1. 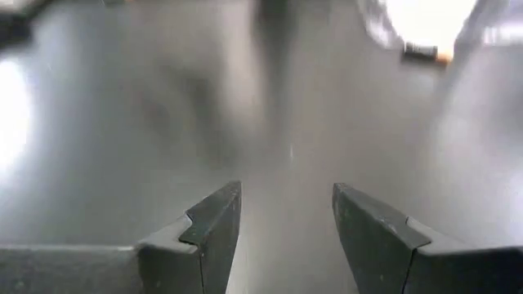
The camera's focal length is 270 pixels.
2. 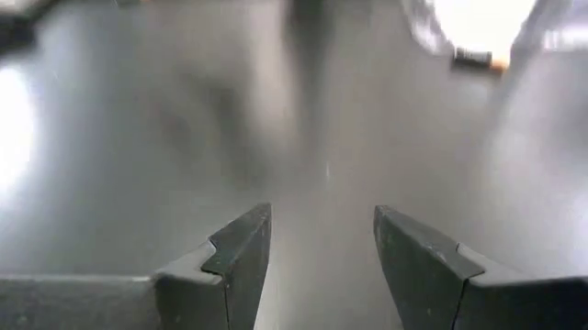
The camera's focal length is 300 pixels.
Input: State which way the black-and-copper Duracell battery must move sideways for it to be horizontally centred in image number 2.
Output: left
